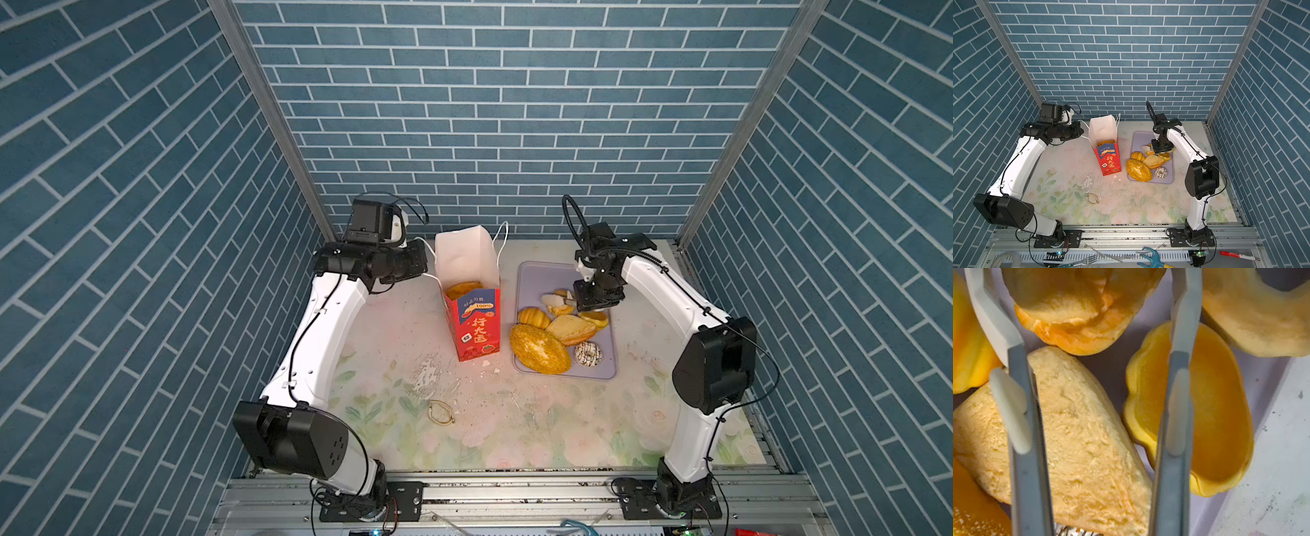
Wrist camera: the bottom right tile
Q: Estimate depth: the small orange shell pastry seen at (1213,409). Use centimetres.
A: 17.6 cm
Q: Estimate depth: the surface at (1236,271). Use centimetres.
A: 18.1 cm
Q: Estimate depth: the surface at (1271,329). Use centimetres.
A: 18.6 cm
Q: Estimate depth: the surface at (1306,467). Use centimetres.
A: 24.9 cm
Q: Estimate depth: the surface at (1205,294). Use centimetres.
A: 18.7 cm
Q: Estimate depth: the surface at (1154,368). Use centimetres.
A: 17.4 cm
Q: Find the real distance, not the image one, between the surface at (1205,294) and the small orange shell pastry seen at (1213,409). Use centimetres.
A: 6.1 cm
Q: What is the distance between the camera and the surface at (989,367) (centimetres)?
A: 18.3 cm
